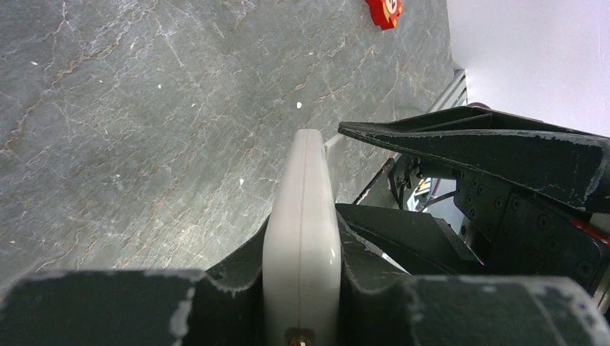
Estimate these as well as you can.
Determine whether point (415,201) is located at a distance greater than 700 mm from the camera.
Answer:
no
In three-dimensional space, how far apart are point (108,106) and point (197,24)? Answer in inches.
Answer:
Looks like 3 in.
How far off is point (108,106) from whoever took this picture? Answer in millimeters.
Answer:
184 mm, roughly.
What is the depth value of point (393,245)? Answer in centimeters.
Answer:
Looks like 16 cm.
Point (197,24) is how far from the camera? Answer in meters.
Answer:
0.22 m from the camera.
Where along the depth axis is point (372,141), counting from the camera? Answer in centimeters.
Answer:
It's roughly 16 cm from the lens.
